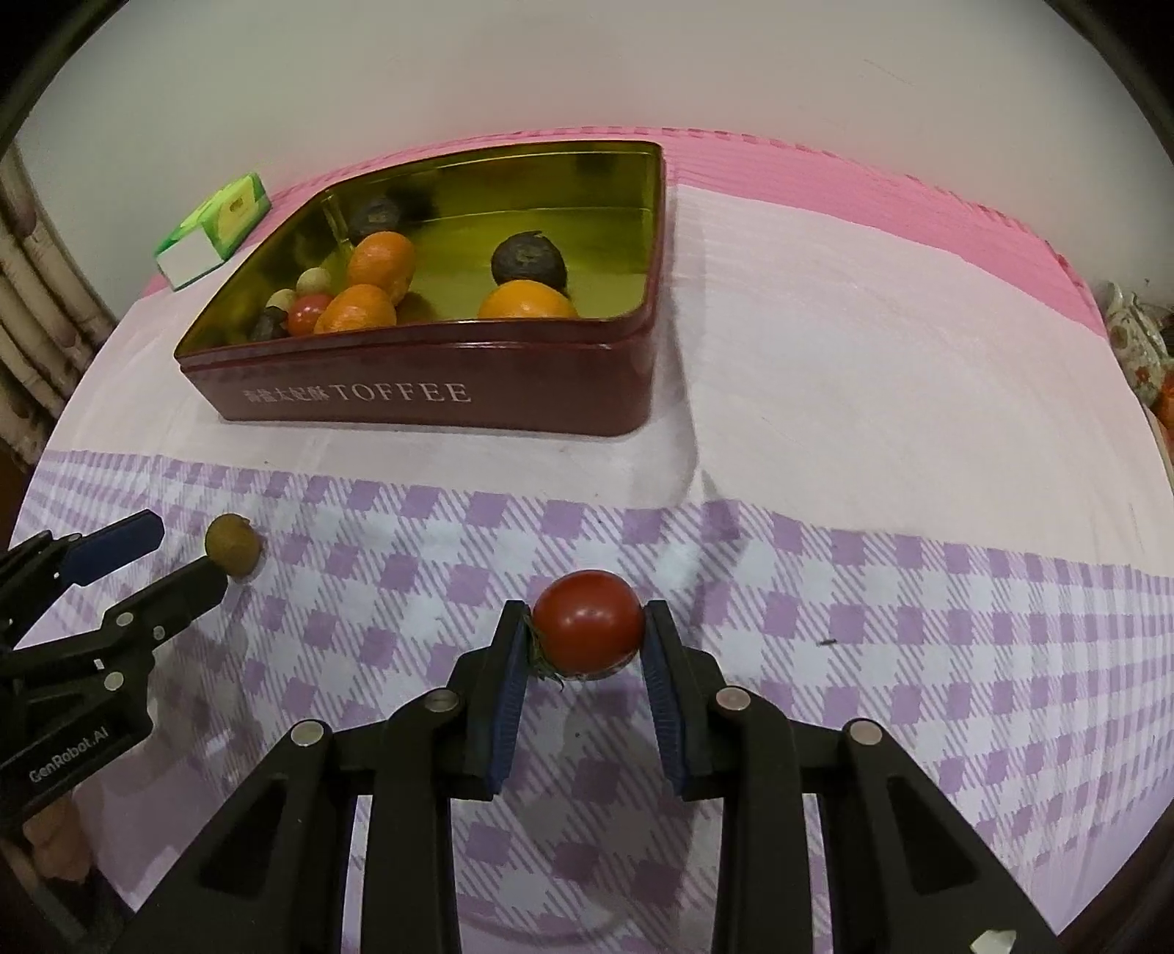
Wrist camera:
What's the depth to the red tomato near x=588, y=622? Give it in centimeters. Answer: 10.6
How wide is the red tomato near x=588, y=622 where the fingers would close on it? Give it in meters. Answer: 0.029
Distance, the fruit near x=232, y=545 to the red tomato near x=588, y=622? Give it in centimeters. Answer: 13.8
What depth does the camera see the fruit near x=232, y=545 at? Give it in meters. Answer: 0.133
